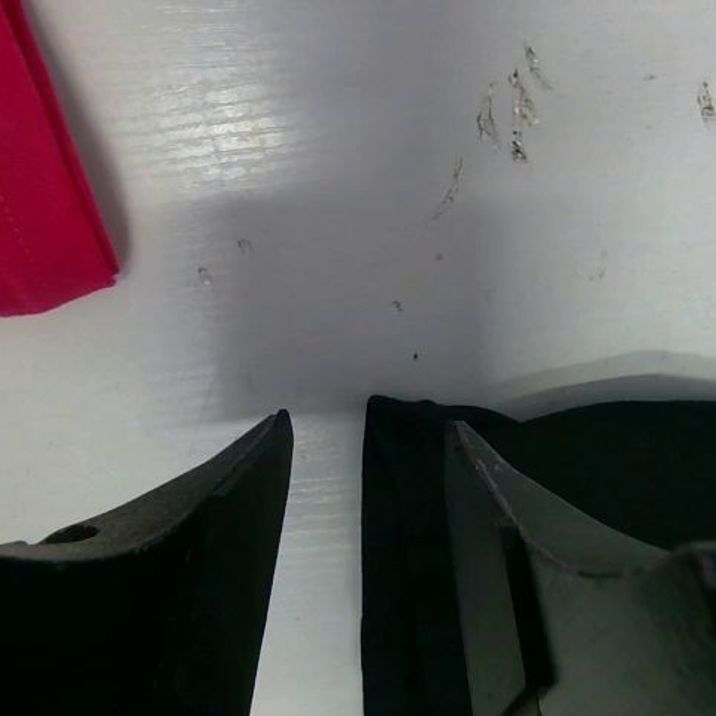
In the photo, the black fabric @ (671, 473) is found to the right of the gripper.
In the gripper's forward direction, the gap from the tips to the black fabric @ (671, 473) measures 0.006 m.
